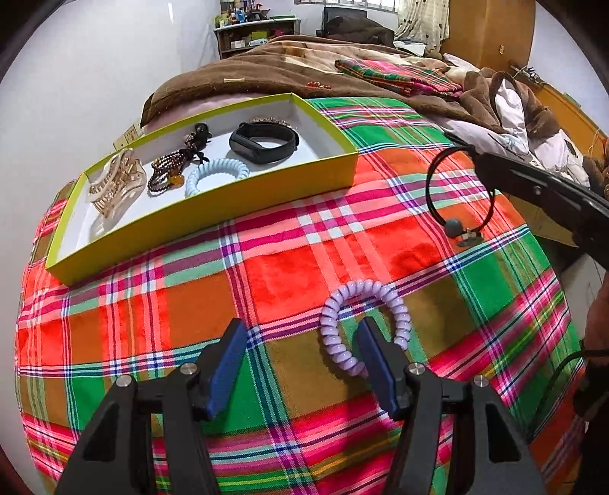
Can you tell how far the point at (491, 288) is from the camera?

13.0cm, roughly.

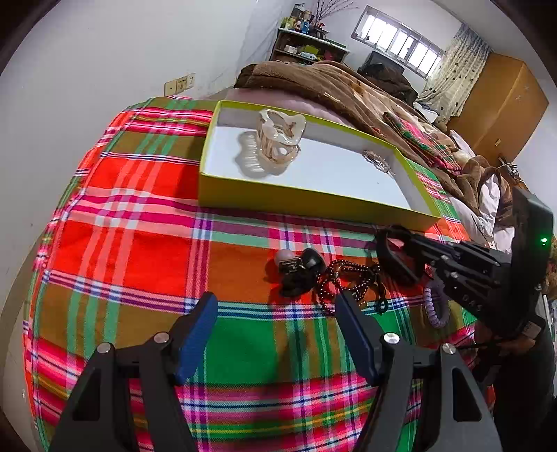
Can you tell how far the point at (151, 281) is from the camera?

11.9cm, roughly.

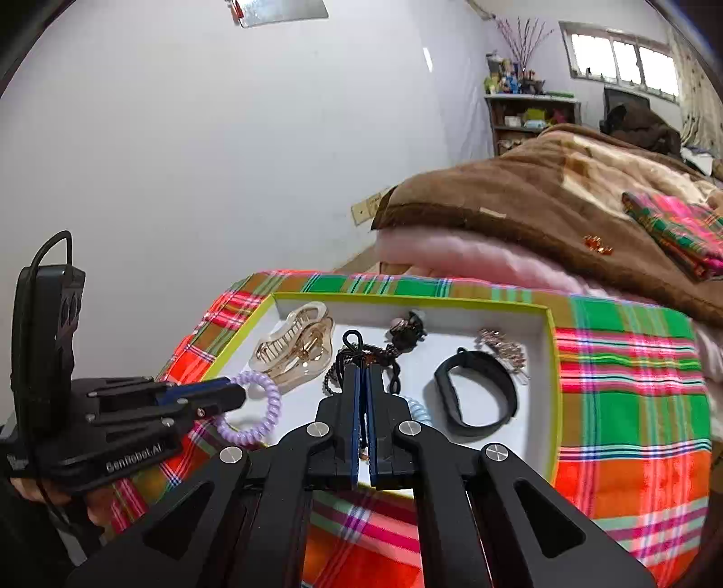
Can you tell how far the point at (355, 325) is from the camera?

27.4cm, roughly.

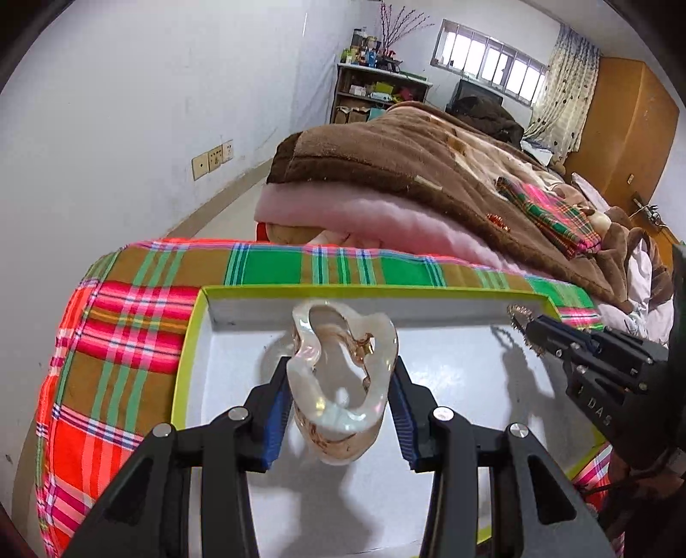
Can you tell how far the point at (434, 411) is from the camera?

7.8cm, roughly.

